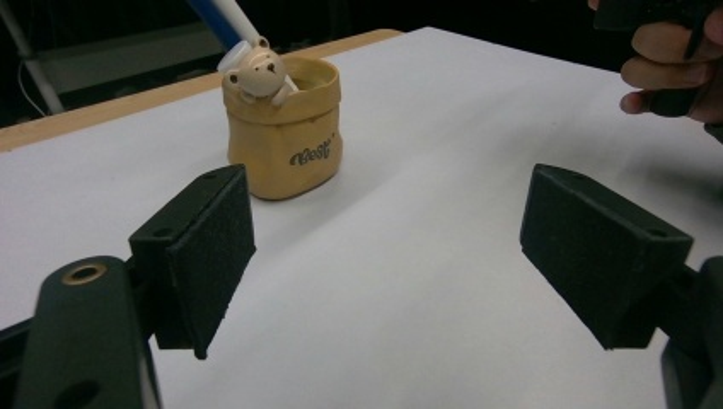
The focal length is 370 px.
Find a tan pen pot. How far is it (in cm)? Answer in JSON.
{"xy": [285, 138], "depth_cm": 23.9}
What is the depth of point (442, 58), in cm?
52.1
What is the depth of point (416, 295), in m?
0.207
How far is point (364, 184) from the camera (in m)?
0.287
